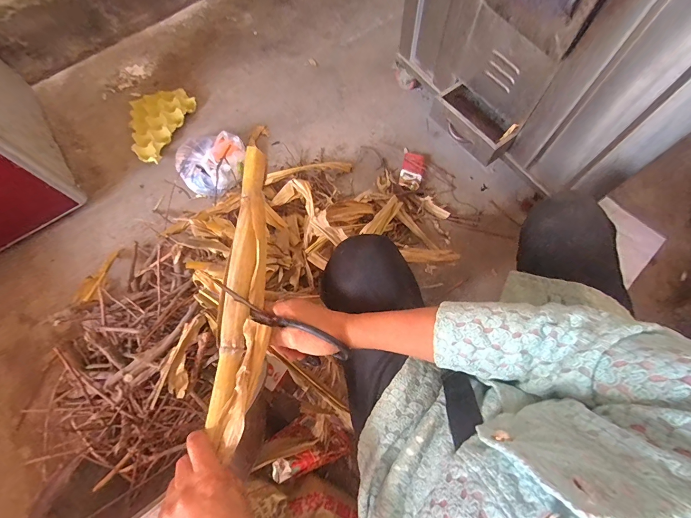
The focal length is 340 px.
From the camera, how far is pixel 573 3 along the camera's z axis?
1.858ft

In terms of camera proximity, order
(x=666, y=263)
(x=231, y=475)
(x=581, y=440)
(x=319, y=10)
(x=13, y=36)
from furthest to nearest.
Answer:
(x=319, y=10), (x=13, y=36), (x=666, y=263), (x=231, y=475), (x=581, y=440)

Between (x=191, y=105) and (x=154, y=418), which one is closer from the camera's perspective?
(x=154, y=418)

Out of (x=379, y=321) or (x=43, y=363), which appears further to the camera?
(x=43, y=363)

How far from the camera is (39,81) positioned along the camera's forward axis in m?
1.10

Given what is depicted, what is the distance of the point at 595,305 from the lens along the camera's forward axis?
0.42m

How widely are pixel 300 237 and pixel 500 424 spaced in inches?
24.39

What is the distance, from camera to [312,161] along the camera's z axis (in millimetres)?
1027

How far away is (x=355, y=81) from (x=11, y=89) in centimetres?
102.1

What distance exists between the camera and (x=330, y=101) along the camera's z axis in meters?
1.14

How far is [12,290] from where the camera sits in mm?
885

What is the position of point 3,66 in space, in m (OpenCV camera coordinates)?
(-1.026, -0.578, 1.014)

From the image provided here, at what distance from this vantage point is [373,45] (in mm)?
1236

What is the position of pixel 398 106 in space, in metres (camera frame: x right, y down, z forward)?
(0.175, -0.498, 1.106)

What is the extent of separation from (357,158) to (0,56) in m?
1.12

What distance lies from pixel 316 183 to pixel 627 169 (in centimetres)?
75.1

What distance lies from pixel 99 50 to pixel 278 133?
73.9cm

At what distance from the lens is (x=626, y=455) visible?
7.85 inches

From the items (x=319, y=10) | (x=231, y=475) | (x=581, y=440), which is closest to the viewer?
(x=581, y=440)

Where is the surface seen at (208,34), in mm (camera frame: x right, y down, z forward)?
(-495, -812, 1226)

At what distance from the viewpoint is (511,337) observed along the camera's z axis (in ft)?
1.07

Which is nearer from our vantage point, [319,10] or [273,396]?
[273,396]

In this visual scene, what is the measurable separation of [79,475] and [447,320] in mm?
706
